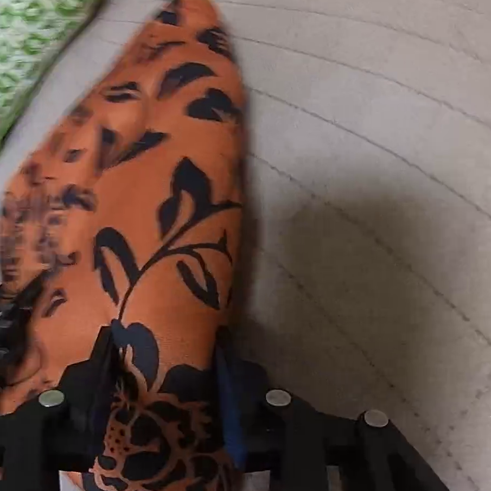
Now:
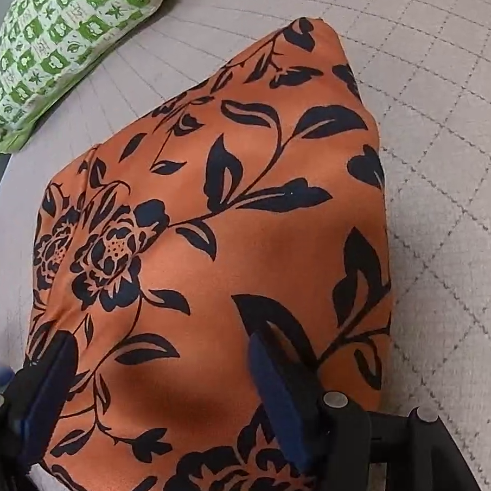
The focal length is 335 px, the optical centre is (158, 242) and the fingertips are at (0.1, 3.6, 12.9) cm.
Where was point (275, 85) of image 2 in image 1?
[147, 63]
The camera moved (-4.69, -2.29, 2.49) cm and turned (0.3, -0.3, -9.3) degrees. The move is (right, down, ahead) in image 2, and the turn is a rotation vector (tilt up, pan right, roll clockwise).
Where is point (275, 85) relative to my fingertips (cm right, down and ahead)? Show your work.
In image 1: (147, 63)
Lens distortion: too large to triangulate
Depth by eye ~ 14.2 cm
Right of the camera ~ 5.7 cm
Down from the camera ~ -7.6 cm
Offset = (right, down, depth) - fingertips = (5.7, -7.6, 14.2) - (0.1, 3.6, 12.9) = (5.6, -11.2, 1.3) cm
Is that point where the fingertips would close? no
